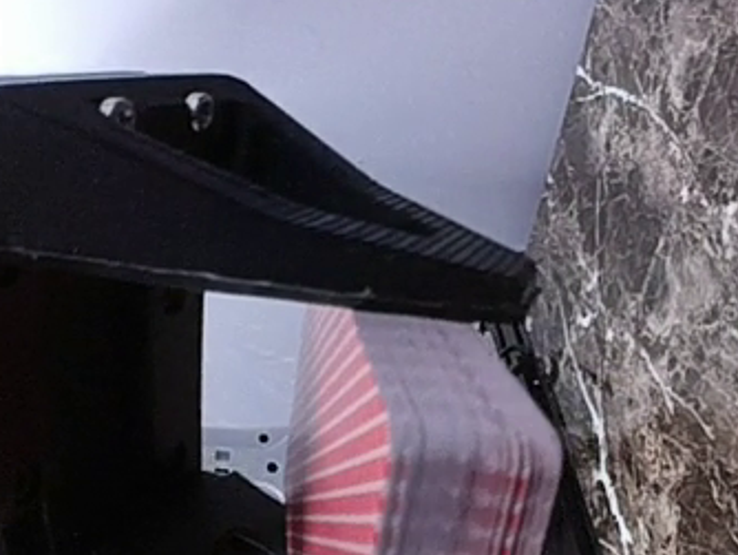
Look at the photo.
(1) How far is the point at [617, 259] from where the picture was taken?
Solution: 41.2 centimeters
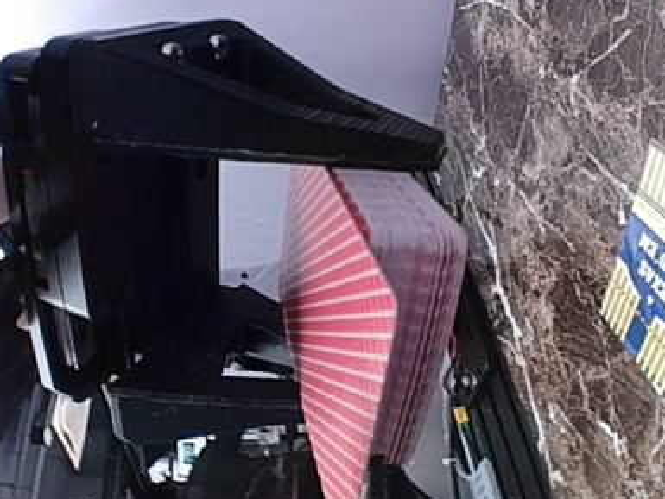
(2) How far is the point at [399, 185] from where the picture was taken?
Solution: 11.4 centimeters
